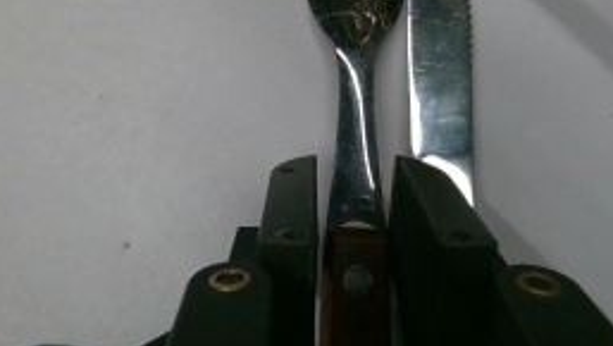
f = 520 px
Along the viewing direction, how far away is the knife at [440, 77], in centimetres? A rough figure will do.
About 12 cm.
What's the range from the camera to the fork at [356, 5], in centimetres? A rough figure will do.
About 12 cm.
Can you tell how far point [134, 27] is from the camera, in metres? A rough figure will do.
About 0.12 m.
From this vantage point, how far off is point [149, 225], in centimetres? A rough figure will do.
About 11 cm.
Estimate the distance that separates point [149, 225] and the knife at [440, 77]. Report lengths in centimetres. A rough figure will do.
About 7 cm.
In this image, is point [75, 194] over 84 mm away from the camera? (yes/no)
Yes.
